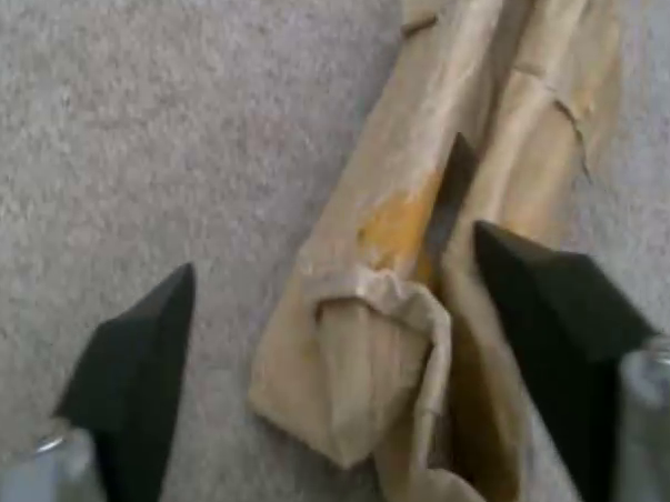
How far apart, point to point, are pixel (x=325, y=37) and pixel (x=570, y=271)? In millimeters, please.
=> 127 millimeters
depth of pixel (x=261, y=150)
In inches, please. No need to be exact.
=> 7 inches
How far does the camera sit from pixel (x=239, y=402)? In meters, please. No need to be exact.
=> 0.14 meters
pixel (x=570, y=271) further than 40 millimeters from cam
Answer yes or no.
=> Yes
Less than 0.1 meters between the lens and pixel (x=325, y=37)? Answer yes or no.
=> No
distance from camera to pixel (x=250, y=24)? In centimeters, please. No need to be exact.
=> 19 centimeters
